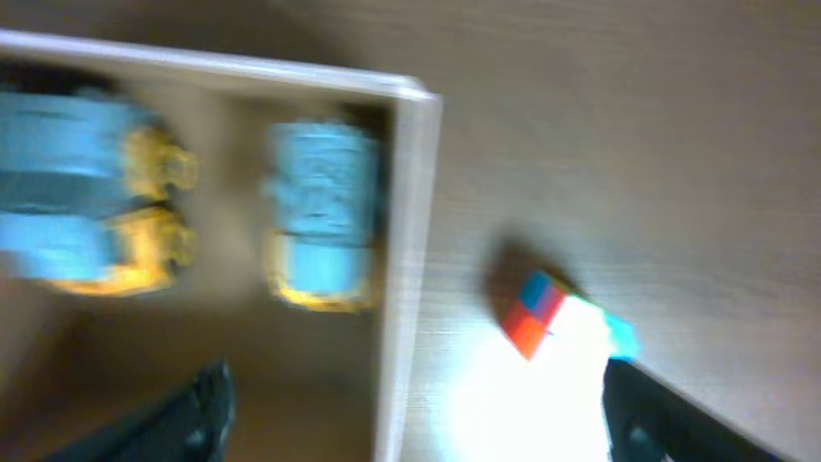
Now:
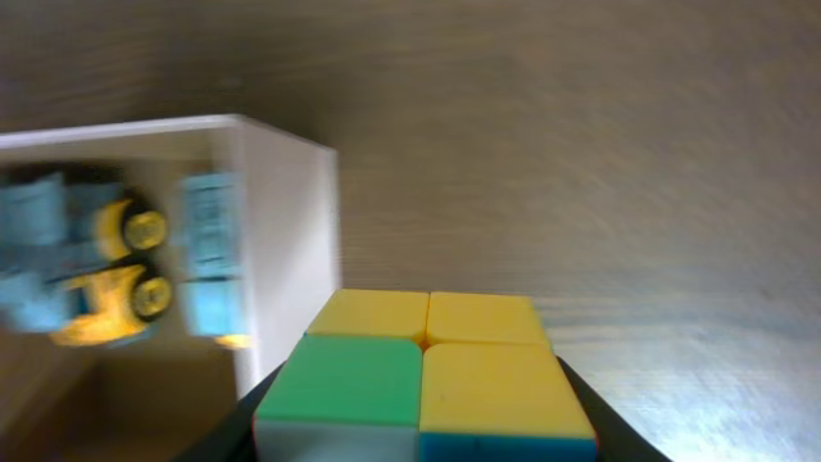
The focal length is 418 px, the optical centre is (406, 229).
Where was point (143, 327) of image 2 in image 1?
[172, 280]
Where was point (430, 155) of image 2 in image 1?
[491, 133]
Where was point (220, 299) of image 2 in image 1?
[317, 258]
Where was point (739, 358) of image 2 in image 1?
[677, 319]
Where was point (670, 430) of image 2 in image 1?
hidden
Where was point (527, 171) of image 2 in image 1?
[569, 161]
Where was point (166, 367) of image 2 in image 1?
[172, 319]
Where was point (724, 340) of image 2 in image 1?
[671, 306]
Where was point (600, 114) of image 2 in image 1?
[631, 124]
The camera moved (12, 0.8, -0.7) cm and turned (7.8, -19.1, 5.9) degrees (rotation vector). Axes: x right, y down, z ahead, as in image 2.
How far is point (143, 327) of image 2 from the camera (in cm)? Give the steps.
Same point in image 1: (172, 280)
Lens distortion: small
Without the rotation = (172, 280) rotated by (-7.8, 19.1, -5.9) degrees = (336, 345)
Parallax in x = 336 - 143 = 193 px
Pixels from centre = 336 - 406 = -70 px
Depth = (focal length × move right - pixels from centre × move ahead) / parallax = (418 × 12 - (-70) × (-0.7)) / 193 = (5016 - 49) / 193 = 4967 / 193 = 25.7 cm
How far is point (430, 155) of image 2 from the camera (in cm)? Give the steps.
Same point in image 1: (491, 133)
Lens distortion: small
Without the rotation = (491, 133) rotated by (-7.8, 19.1, -5.9) degrees = (639, 167)
Parallax in x = 639 - 430 = 209 px
Pixels from centre = 639 - 406 = 233 px
Depth = (focal length × move right - pixels from centre × move ahead) / parallax = (418 × 12 - 233 × (-0.7)) / 209 = (5016 - (-163.1)) / 209 = 5179.1 / 209 = 24.8 cm
